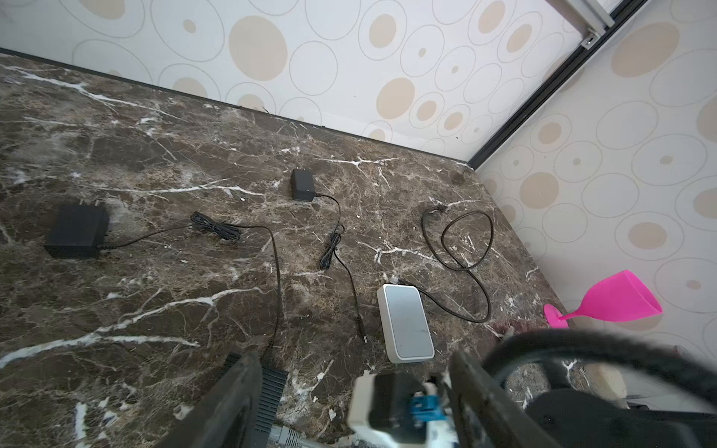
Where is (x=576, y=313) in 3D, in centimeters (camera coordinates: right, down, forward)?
(49.1, 18.6, 55.5)

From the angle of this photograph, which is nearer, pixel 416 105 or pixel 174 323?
pixel 174 323

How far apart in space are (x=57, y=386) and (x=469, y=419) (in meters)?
0.33

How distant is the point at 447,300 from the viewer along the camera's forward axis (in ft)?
1.54

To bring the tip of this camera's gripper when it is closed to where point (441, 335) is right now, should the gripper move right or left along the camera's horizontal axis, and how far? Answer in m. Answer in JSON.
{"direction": "right", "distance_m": 0.145}

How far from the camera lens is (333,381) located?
310 mm

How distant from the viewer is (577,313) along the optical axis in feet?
1.81

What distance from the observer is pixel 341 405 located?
11.80 inches

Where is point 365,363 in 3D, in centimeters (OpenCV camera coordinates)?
(1.4, 17.6, 33.9)

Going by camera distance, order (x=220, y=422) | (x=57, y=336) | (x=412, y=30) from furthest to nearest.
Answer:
(x=412, y=30), (x=57, y=336), (x=220, y=422)

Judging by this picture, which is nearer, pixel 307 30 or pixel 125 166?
pixel 125 166

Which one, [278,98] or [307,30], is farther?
[278,98]

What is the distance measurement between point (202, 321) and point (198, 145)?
27.3 centimetres

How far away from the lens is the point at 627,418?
4.86 inches

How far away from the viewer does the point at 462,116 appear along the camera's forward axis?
753 mm

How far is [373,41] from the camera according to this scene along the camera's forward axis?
1.722 feet

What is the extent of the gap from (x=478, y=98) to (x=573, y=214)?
1.304 feet

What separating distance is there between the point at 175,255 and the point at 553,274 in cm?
89.7

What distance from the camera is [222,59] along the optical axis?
18.55 inches

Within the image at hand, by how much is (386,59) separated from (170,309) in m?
0.59

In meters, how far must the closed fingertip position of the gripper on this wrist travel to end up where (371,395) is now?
0.09

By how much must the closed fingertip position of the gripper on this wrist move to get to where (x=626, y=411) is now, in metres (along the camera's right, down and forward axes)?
(0.137, 0.037, 0.032)

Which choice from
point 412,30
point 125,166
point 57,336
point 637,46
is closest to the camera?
point 57,336

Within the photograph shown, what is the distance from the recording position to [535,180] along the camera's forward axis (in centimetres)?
76.7

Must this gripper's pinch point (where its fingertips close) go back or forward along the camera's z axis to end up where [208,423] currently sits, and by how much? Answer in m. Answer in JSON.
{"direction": "back", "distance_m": 0.031}

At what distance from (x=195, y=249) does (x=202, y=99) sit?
31.0 cm

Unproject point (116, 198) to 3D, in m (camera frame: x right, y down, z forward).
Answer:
(-0.300, -0.030, 0.316)
